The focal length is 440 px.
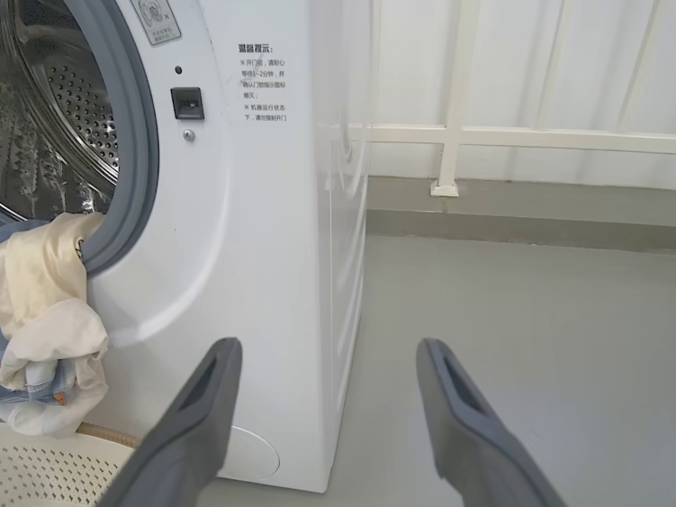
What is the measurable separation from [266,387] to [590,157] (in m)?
1.027

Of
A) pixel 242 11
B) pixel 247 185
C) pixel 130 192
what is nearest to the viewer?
pixel 242 11

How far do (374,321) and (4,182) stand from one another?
0.597 meters

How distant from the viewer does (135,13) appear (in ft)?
0.903

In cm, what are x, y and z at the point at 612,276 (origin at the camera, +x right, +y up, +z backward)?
(54.7, -4.8, -89.9)

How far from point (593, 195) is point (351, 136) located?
0.872m

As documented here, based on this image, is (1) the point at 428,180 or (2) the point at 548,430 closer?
(2) the point at 548,430

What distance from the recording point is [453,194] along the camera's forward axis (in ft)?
3.525

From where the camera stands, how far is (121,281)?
38.8 cm

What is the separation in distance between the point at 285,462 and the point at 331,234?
26.8 centimetres

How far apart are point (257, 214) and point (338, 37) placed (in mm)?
141

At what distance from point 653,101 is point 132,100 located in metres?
1.082

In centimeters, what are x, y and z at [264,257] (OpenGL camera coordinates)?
(-5.6, -0.3, -33.1)

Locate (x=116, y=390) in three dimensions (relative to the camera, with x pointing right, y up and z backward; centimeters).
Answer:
(-23.2, -14.3, -44.1)

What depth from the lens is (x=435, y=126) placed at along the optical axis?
102.0 cm

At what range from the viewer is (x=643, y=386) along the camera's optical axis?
2.148 ft

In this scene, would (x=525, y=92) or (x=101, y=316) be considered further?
(x=525, y=92)

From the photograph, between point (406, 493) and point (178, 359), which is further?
point (406, 493)

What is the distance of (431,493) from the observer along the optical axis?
0.513 metres

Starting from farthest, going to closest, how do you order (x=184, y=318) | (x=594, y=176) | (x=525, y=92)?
(x=594, y=176), (x=525, y=92), (x=184, y=318)

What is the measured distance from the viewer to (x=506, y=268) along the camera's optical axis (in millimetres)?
934

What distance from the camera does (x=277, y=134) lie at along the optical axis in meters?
0.283

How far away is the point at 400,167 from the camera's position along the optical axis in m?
1.132
